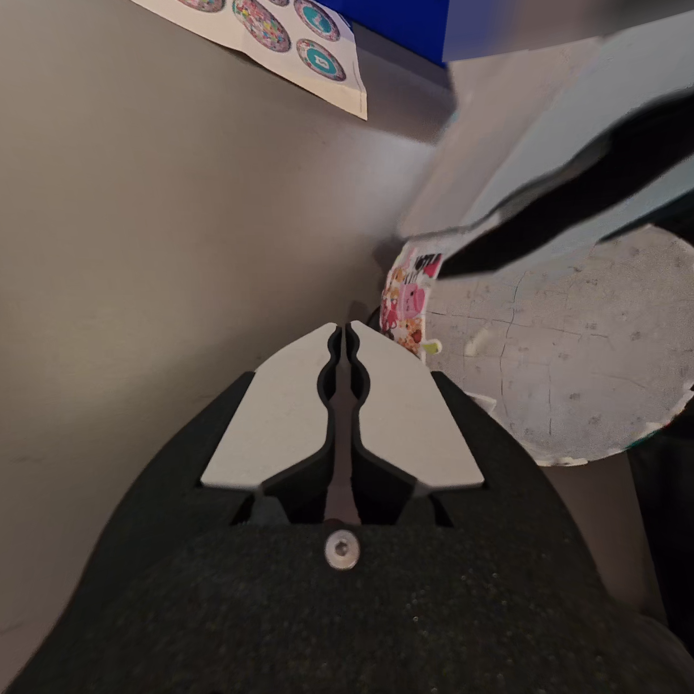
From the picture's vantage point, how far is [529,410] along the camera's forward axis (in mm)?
147

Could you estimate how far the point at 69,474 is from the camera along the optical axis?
104 millimetres

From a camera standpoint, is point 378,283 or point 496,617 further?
point 378,283

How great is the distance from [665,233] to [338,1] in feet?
1.168

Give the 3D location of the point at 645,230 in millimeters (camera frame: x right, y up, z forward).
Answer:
(125, 49, 122)

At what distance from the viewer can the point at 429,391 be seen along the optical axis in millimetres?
88

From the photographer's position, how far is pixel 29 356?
108 millimetres

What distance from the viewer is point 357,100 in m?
0.259

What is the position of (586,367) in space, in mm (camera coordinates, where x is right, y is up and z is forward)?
(112, -10, 137)

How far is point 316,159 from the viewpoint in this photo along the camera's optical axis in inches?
8.39

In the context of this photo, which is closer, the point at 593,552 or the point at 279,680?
the point at 279,680

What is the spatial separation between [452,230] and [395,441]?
0.201ft

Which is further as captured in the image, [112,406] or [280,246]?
[280,246]

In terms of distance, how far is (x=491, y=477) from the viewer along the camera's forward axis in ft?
0.210

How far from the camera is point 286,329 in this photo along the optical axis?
0.162m

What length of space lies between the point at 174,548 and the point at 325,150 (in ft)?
0.822

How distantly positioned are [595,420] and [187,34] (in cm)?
32.0
